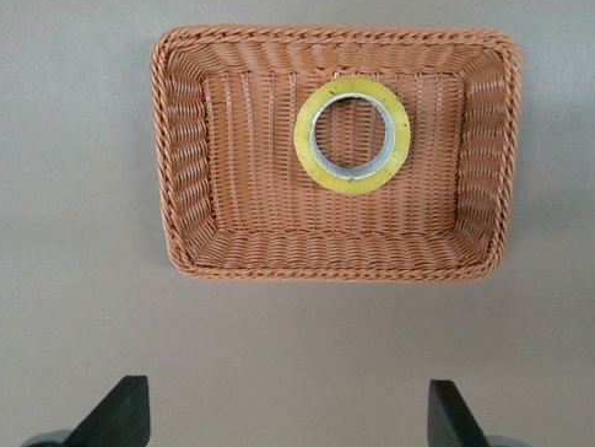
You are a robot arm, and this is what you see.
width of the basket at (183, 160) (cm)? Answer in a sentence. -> The basket at (183, 160) is approximately 24.6 centimetres in width.
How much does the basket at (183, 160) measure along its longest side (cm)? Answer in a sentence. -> The longest measurement of the basket at (183, 160) is around 34.9 centimetres.
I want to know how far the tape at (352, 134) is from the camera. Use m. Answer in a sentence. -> Looking through the camera, the tape at (352, 134) is about 0.515 metres away.
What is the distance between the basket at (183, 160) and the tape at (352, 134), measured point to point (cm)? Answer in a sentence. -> The estimated distance from the tape at (352, 134) to the basket at (183, 160) is 18.1 centimetres.
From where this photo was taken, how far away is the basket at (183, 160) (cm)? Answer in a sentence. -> The camera sees the basket at (183, 160) at a depth of 48.9 centimetres.
